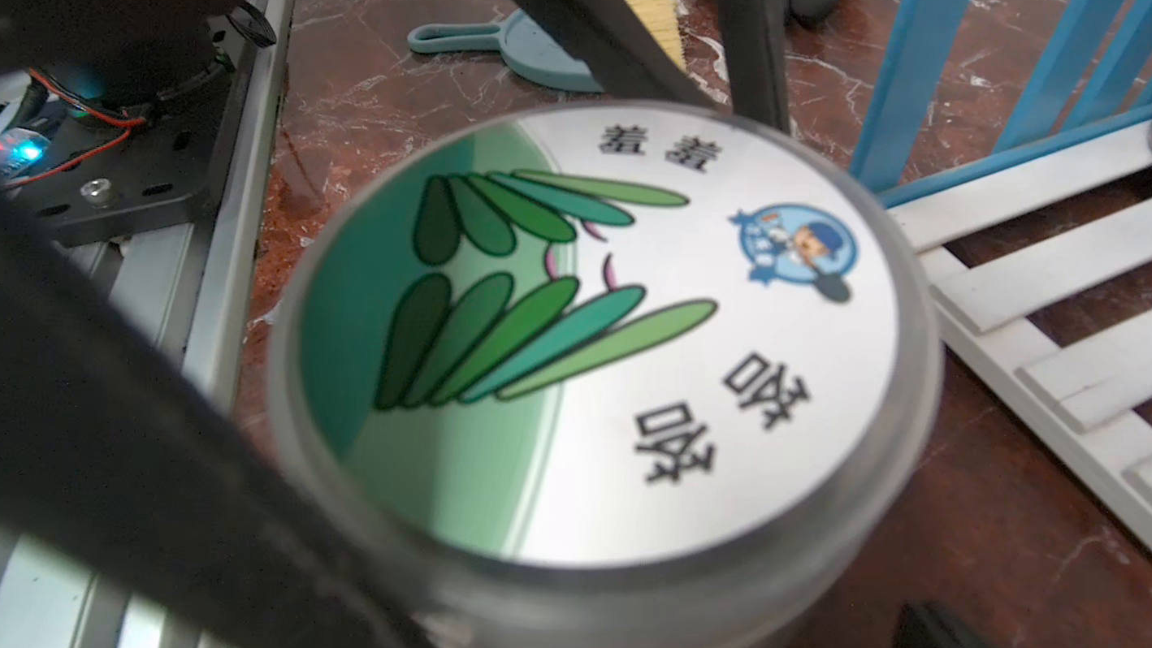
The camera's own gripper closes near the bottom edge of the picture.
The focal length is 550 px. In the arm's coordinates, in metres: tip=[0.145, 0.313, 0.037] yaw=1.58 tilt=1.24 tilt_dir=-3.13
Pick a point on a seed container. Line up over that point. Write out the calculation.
Seed container: at (600, 343)
Where the gripper would land: (639, 623)
Error right in the picture ≈ -0.003 m
Error up in the picture ≈ 0.012 m
Picture right, in the arm's axes = (cos(yaw), sin(yaw)) = (cos(1.58), sin(1.58)) = (-0.009, 1.000)
Picture up, in the arm's axes = (-sin(yaw), cos(yaw)) = (-1.000, -0.009)
Move = error right × picture right + error up × picture up = -0.003 × (-0.009, 1.000) + 0.012 × (-1.000, -0.009) = (-0.012, -0.003) m
Goal = tip + move = (0.145, 0.313) + (-0.012, -0.003) = (0.133, 0.310) m
Length of the move = √((-0.012)² + (-0.003)²) = 0.012 m
Already lined up (within 0.02 m)? 0.012 < 0.02, so yes
